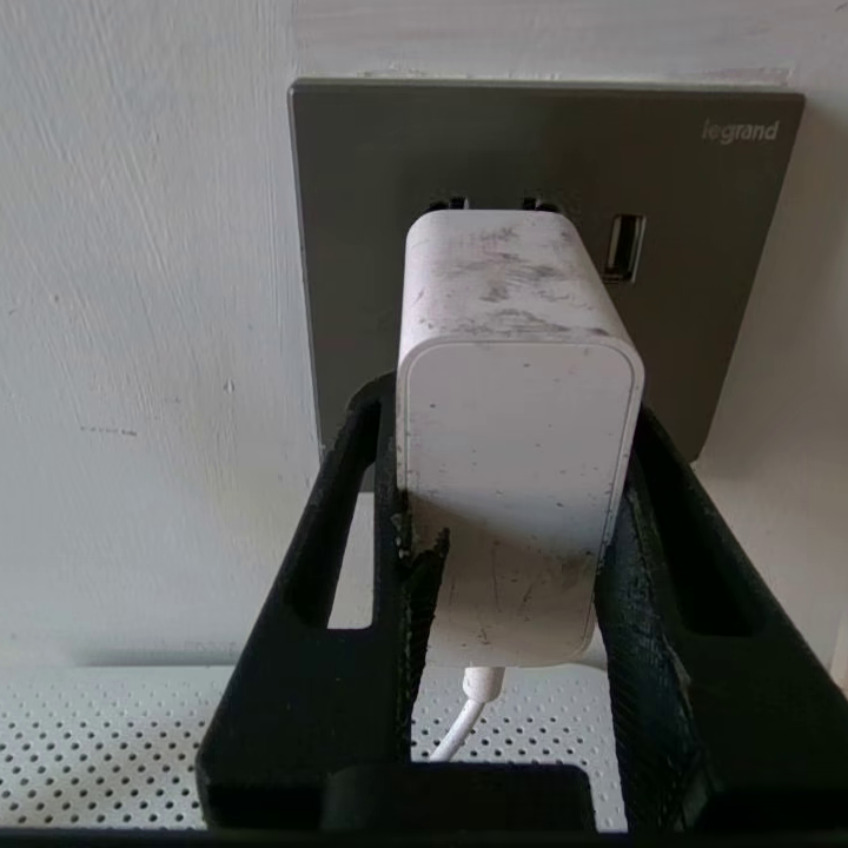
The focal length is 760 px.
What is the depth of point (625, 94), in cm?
12.7
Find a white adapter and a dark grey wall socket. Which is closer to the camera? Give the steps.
White adapter: at (521, 369), depth: about 9.0 cm
Dark grey wall socket: at (651, 163), depth: about 13.3 cm
Comparison: 9.0 < 13.3
Answer: white adapter
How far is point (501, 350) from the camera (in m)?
0.089
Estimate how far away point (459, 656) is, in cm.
11.8
